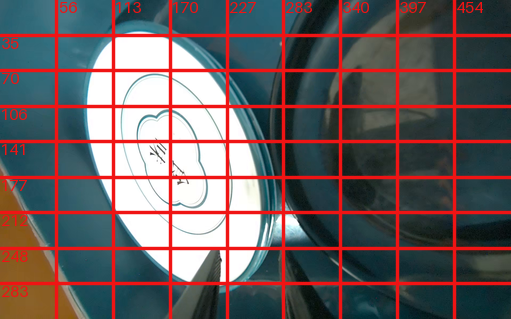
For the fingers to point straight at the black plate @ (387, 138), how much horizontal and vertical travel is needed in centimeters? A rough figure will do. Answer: Right: 6 cm; up: 6 cm.
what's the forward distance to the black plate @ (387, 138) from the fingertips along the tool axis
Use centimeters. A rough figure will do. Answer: 1 cm.
